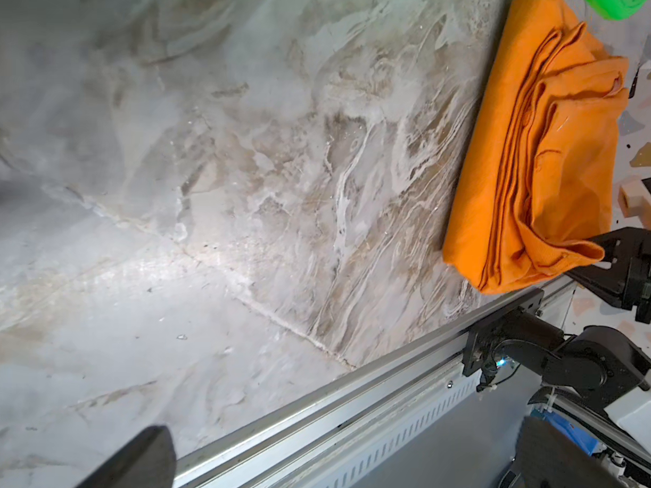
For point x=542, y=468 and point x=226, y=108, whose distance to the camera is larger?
point x=226, y=108
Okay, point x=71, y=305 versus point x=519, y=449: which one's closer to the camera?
point x=519, y=449
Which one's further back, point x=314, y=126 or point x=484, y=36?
point x=484, y=36
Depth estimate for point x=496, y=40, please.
27.6 centimeters
